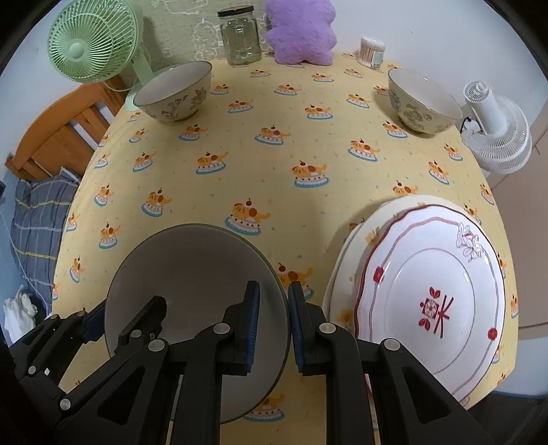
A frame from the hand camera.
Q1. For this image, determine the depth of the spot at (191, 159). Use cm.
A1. 23.8 cm

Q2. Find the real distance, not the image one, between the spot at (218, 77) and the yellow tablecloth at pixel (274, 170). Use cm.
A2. 27.9 cm

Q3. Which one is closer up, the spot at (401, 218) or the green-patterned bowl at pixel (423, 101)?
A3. the spot at (401, 218)

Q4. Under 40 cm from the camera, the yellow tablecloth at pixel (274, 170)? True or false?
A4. true

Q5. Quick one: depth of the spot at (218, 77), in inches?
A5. 12.5 in

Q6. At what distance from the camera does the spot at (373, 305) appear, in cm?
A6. 12.1 cm

